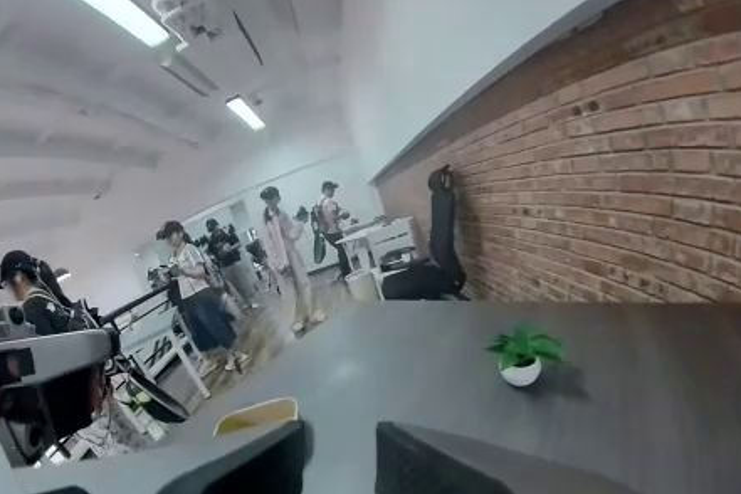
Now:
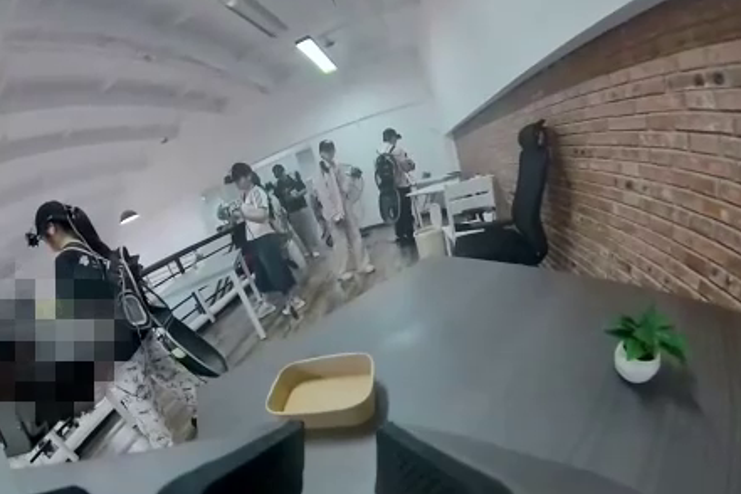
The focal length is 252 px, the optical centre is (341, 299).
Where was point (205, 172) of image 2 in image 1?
[136, 229]
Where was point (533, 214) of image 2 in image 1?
[447, 249]
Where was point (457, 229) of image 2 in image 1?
[383, 270]
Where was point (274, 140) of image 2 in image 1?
[205, 195]
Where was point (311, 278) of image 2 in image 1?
[252, 330]
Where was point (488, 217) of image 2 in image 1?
[407, 257]
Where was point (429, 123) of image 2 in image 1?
[352, 174]
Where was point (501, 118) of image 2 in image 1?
[414, 165]
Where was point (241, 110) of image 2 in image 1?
[173, 165]
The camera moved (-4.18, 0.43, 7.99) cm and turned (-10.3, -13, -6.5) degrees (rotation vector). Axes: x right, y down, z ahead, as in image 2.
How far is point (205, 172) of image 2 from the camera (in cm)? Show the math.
Same point in image 1: (136, 229)
Lens distortion: too large to triangulate
Depth by eye ~ 401.4 cm
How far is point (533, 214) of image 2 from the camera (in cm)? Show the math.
Same point in image 1: (447, 249)
Lens distortion: too large to triangulate
Depth by eye ~ 122.9 cm
